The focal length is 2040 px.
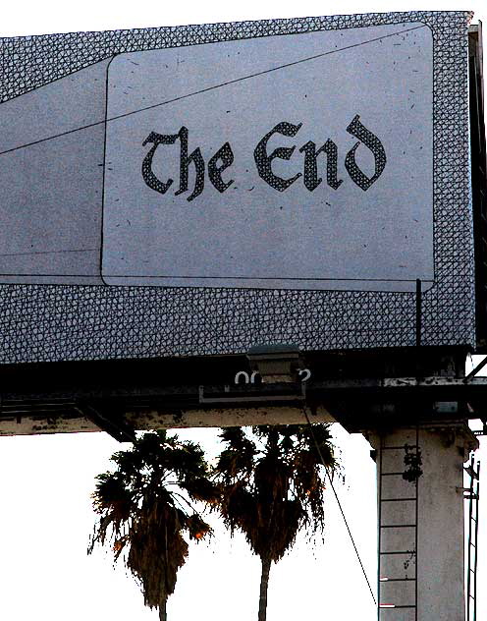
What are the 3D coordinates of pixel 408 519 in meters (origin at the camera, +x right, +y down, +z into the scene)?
(2.32, 2.93, 28.58)

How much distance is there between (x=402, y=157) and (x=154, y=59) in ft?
13.5

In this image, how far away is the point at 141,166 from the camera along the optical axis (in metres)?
30.4

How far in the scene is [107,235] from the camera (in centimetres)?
3017

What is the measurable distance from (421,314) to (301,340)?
5.76 ft

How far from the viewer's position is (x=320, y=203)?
29.6 m

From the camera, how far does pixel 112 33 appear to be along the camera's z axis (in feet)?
101

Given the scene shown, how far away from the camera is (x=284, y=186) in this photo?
29797 mm

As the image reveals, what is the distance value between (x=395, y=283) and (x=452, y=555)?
13.0ft

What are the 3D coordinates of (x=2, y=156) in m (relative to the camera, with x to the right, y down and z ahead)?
(-3.64, -2.32, 30.77)

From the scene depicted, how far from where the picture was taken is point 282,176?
97.9ft

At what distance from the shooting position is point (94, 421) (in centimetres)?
3005

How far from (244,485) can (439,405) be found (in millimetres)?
9320

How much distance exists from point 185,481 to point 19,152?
9.08 meters

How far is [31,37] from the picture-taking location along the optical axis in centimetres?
3116

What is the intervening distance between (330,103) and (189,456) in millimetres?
9966

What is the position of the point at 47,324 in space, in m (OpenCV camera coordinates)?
(-2.89, 0.21, 30.08)

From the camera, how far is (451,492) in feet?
94.2
